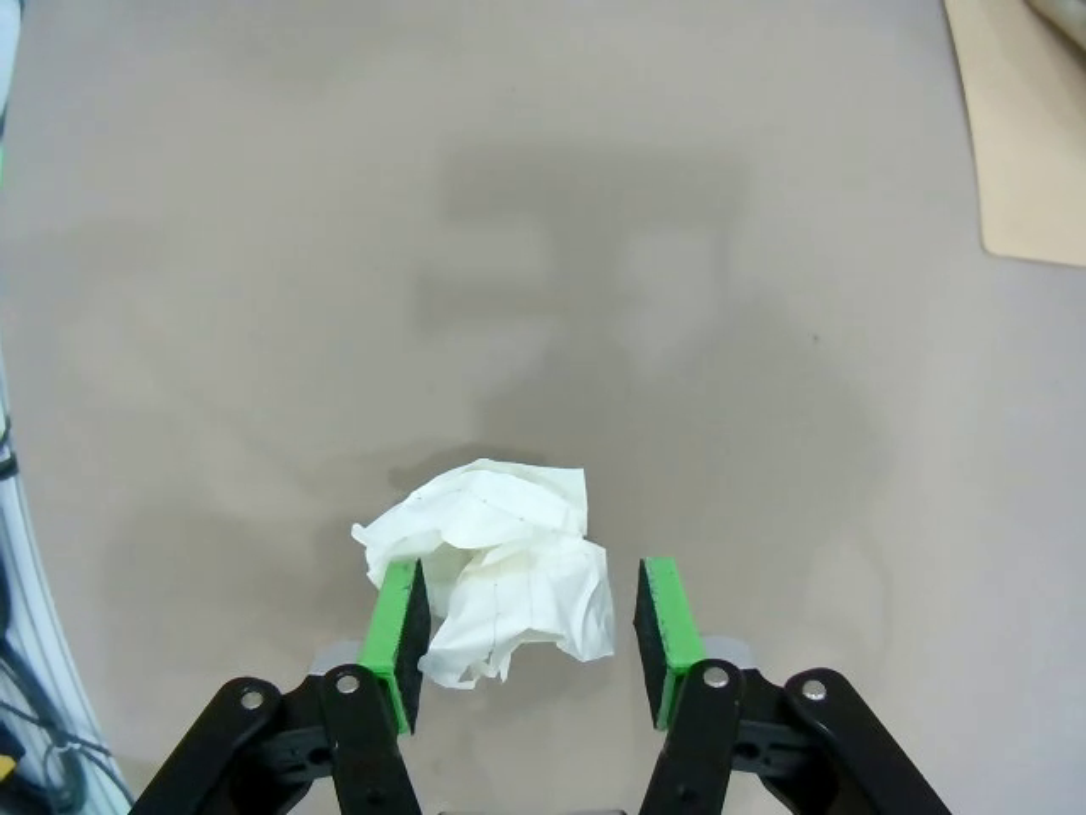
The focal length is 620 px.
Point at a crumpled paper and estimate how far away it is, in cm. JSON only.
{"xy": [501, 586], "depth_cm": 12.6}
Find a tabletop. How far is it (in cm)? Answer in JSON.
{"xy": [713, 255], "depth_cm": 15.3}
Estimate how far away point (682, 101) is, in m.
0.14
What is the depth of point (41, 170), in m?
0.15
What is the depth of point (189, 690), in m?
0.18
